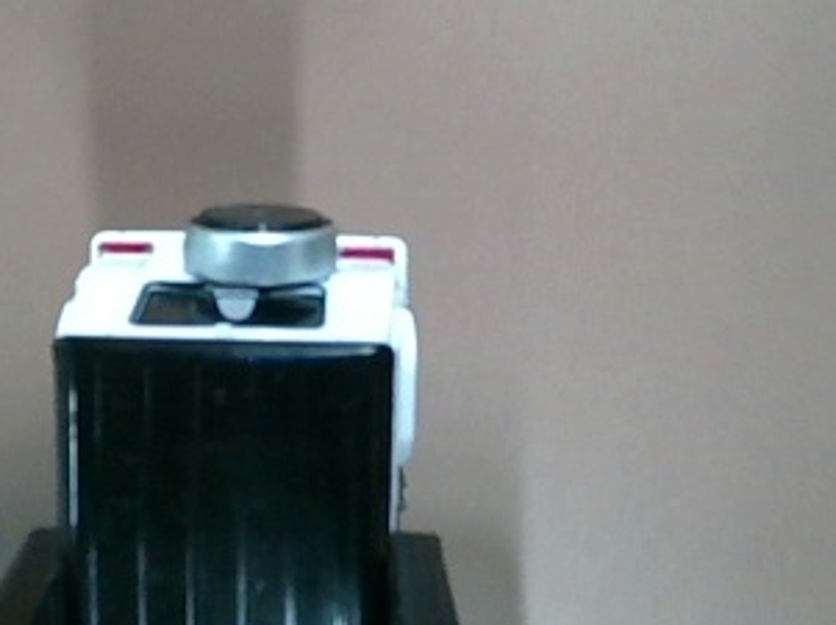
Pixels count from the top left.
The longest side of the round silver-and-black spare wheel at (262, 243) is approximately 23 mm.
The direct distance between the jeep at (234, 573) and the round silver-and-black spare wheel at (262, 243) works out to 48 mm.
Relative to the camera, the jeep at (234, 573) sits at a depth of 152 mm.
